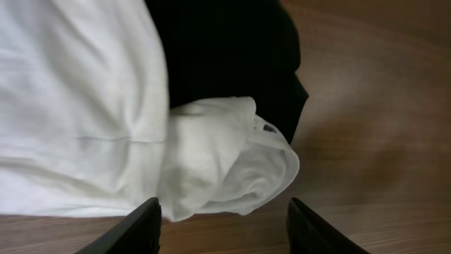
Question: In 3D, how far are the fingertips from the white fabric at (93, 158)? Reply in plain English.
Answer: The fingertips are 0.108 meters from the white fabric at (93, 158).

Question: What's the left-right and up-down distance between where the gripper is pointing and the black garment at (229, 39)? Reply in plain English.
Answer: 0.004 meters to the right and 0.053 meters up to line up with the black garment at (229, 39).

